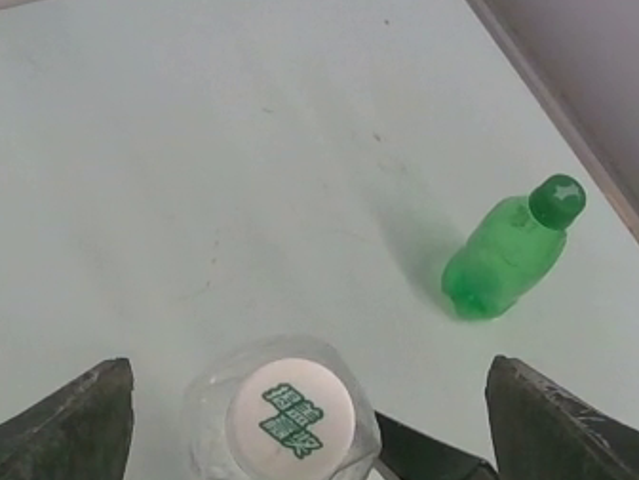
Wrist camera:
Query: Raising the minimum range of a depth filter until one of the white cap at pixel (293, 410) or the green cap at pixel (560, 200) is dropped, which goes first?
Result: The white cap.
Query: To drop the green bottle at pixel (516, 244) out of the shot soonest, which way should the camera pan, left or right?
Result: Left.
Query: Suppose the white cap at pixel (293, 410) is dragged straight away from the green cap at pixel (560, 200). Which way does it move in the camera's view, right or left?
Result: Left.
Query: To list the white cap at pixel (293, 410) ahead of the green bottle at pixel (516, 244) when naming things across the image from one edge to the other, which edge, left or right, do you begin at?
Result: Left.
